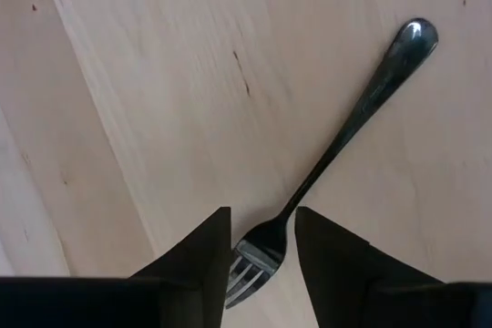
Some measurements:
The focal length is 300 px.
Input: Would nudging the handle at column 415, row 41 a little to the left in the camera's view make the gap between the handle at column 415, row 41 and the gripper smaller or larger?
Output: Smaller.
Input: A graduated filter darkens the photo progressively toward its bottom edge. Which of the handle at column 415, row 41 or the dark utensil at column 260, row 250 gets darkened more?
Output: The dark utensil.
Input: If you edit the photo so the handle at column 415, row 41 and the dark utensil at column 260, row 250 trade places, would the dark utensil at column 260, row 250 then be on the right or left of the handle at column 415, row 41?
Output: Right.
Input: Suppose you tipped the photo onto its side so its top edge faced right. Which of the dark utensil at column 260, row 250 or the handle at column 415, row 41 would sit nearer the left edge?
Output: The dark utensil.
